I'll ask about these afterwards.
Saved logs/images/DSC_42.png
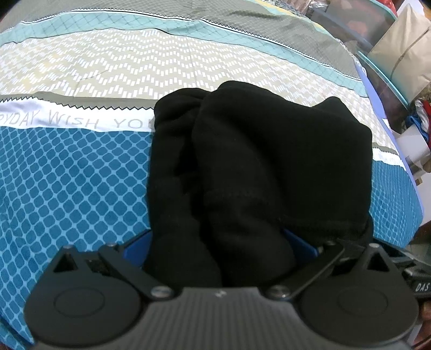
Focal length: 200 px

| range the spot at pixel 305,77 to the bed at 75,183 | 0.55 metres |
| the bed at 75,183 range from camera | 0.14 metres |
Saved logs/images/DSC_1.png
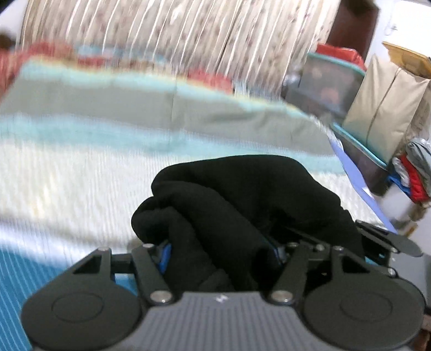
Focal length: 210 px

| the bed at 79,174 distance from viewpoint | 0.37 metres |
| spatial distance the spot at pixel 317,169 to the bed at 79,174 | 0.77 metres |
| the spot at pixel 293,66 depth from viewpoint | 1.35 metres |
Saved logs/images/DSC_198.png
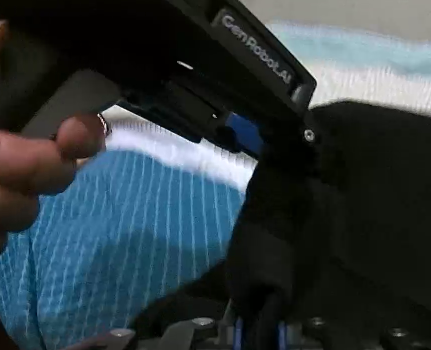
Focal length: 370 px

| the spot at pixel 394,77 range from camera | 0.51 metres |
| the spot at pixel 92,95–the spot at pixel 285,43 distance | 0.61 metres |
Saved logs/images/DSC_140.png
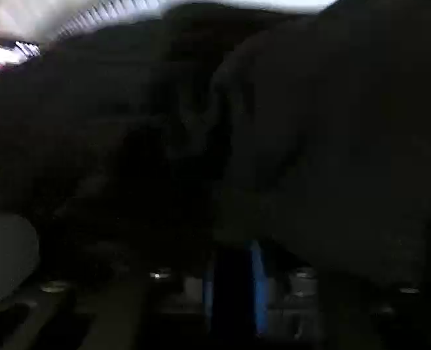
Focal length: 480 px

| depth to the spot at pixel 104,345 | 0.07 metres |
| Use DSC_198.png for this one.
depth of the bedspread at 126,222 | 0.36 metres |
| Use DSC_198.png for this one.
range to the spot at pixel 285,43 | 0.68 metres |
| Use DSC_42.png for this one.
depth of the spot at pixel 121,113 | 0.20 metres |
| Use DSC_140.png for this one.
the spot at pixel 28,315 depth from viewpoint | 0.08 metres |
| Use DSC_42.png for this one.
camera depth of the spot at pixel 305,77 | 0.45 metres |
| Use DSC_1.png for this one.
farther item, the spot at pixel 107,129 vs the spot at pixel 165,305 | The spot at pixel 107,129 |
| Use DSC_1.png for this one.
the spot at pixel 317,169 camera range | 0.72 metres |
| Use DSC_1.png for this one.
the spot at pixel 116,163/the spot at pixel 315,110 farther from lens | The spot at pixel 315,110 |
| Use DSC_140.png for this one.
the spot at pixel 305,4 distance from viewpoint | 0.19 metres |
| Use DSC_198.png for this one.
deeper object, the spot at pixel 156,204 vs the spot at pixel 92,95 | The spot at pixel 156,204 |
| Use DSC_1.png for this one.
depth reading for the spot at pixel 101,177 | 0.38 metres |
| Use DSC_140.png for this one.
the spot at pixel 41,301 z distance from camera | 0.08 metres |
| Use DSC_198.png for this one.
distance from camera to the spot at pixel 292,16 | 0.72 metres |
